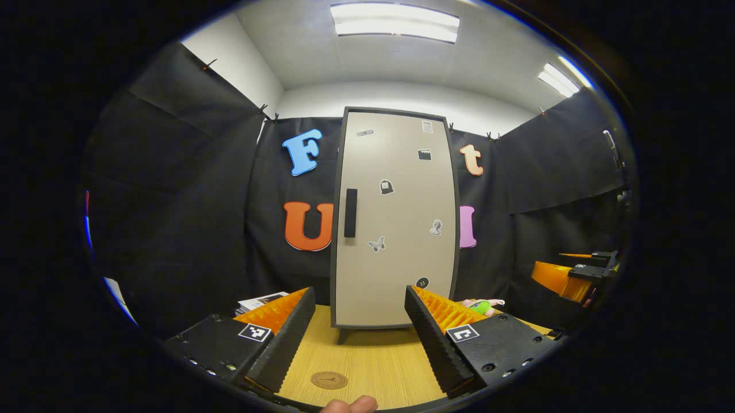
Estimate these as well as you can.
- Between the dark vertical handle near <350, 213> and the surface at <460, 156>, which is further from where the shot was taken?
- The surface at <460, 156>.
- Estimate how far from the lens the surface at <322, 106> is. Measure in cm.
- 152.0 cm.
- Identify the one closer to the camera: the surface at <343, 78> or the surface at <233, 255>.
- The surface at <233, 255>.
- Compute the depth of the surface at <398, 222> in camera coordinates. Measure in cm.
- 49.7 cm.
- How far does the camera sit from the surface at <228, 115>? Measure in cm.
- 66.4 cm.
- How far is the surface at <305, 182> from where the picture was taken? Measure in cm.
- 99.5 cm.
